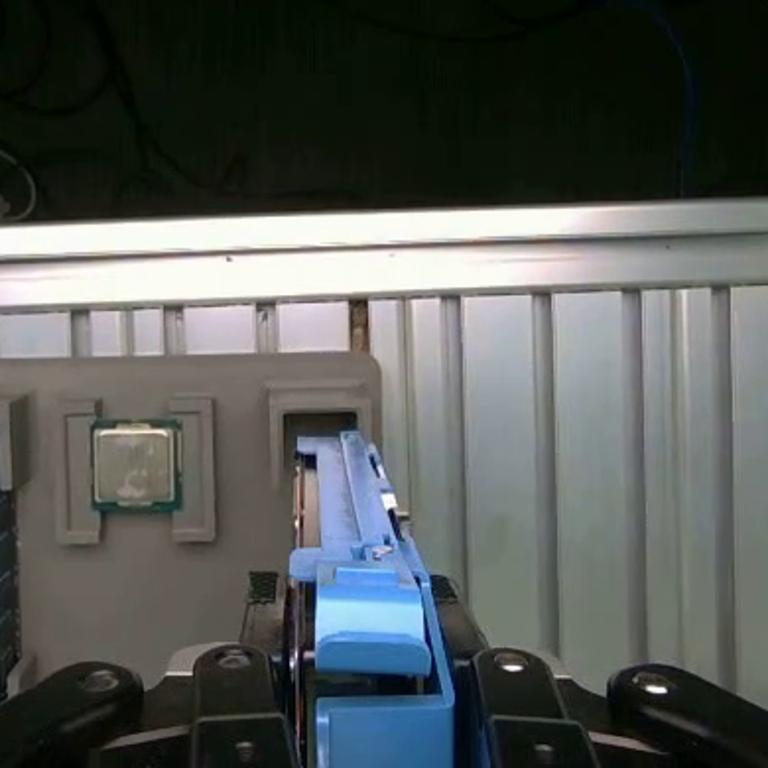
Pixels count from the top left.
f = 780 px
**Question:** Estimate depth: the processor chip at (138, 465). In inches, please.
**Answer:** It's about 12.4 in away.

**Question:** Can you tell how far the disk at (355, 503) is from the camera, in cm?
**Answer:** 18.1 cm from the camera.

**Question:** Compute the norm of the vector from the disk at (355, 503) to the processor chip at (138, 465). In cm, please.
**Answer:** 15.8 cm

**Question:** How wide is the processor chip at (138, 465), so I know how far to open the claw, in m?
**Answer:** My estimate is 0.035 m.

